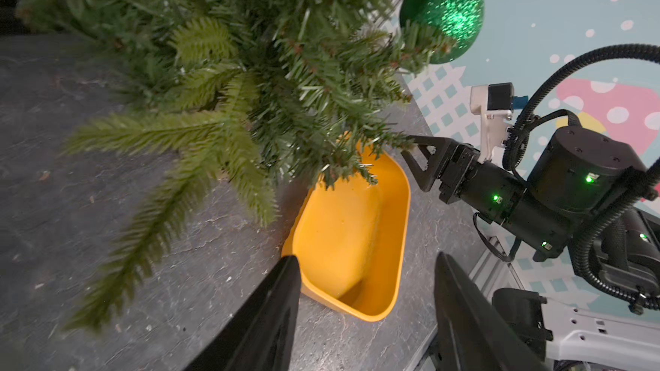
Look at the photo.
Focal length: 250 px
Pushed sideways the long way to the frame's border, which border does the glittery green ball at 444,3 hit, right or left? -> Left.
Shove the glittery green ball at 444,3 toward the tree at 261,66: does it go left or right in this picture? -> Left.
